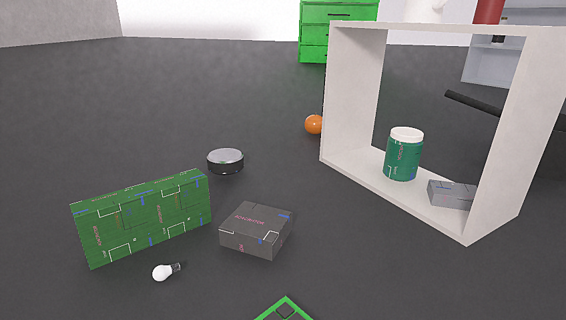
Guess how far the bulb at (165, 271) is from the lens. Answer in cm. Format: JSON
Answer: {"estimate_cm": 41.3}
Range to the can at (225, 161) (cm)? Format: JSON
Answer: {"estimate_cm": 68.9}
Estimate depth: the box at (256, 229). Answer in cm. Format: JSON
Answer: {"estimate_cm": 46.8}
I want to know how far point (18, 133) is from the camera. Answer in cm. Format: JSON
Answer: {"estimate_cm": 91.6}
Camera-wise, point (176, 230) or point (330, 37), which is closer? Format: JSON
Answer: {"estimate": "point (176, 230)"}
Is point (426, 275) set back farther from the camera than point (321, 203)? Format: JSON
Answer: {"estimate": false}
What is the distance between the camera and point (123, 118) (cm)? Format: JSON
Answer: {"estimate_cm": 107.2}
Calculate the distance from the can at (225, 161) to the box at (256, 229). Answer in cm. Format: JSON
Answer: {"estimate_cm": 25.9}
